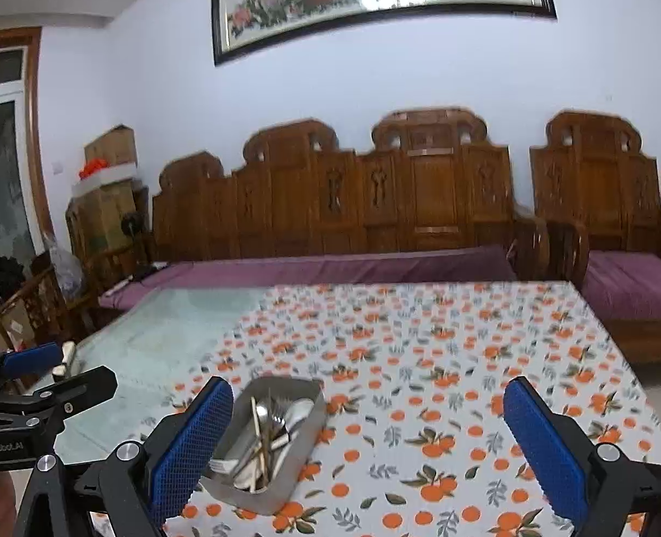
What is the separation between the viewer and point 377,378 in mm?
535

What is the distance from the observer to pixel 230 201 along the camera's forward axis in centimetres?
178.7

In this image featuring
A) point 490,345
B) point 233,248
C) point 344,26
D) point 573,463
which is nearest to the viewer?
point 573,463

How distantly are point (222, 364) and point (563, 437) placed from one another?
66.1cm

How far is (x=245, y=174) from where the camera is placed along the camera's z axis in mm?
1737

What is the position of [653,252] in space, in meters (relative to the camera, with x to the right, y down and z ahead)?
(1.478, -0.108, 1.005)

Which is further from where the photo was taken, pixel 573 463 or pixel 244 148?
pixel 244 148

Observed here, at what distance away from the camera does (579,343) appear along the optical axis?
49.2cm

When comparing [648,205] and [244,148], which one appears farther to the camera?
[244,148]

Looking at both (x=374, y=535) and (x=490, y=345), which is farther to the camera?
(x=490, y=345)

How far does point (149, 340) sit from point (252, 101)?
1381 millimetres

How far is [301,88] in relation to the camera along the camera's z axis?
5.024 feet

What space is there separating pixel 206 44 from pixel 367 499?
2.220 meters

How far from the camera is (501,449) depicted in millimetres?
340

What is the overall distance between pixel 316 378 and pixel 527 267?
0.784 meters

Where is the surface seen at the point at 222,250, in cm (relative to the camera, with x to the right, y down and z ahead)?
(-61.1, -10.8, 183.0)

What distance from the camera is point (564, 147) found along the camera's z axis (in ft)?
3.793

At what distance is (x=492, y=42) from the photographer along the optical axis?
115.0cm

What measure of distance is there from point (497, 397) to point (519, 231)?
0.863m

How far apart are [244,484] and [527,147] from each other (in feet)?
5.193

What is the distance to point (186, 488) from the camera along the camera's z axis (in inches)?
2.92

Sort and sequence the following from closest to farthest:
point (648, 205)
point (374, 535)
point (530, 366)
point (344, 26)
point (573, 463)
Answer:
point (573, 463), point (374, 535), point (530, 366), point (648, 205), point (344, 26)

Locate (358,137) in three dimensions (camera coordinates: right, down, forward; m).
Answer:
(0.124, -0.631, 1.524)
